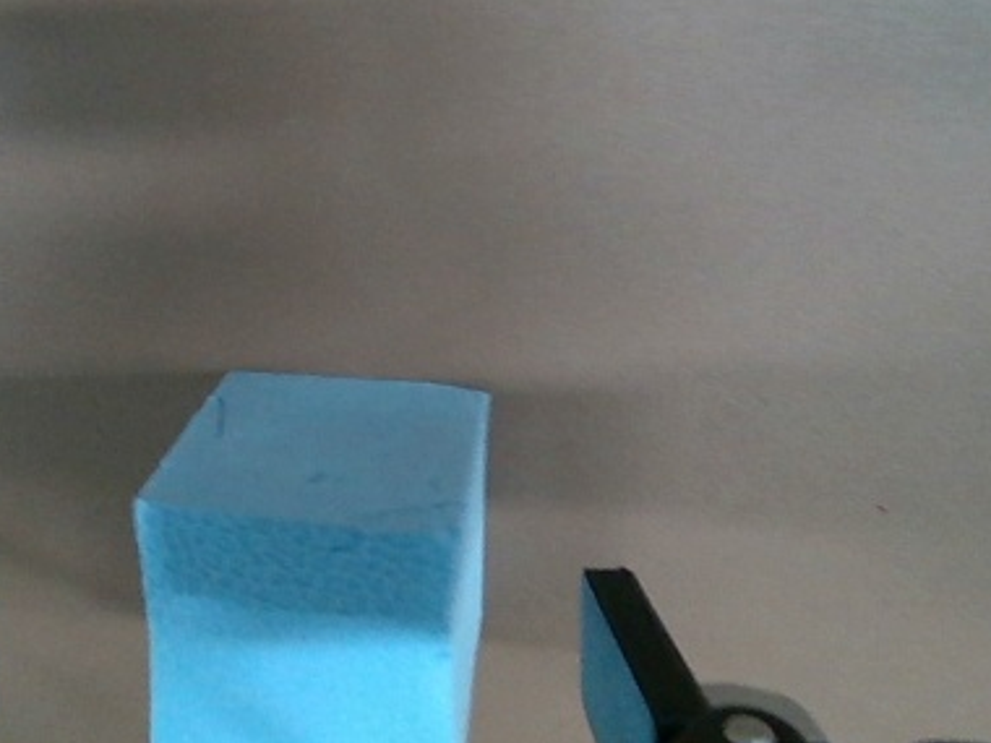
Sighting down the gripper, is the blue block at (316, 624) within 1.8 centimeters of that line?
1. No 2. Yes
2
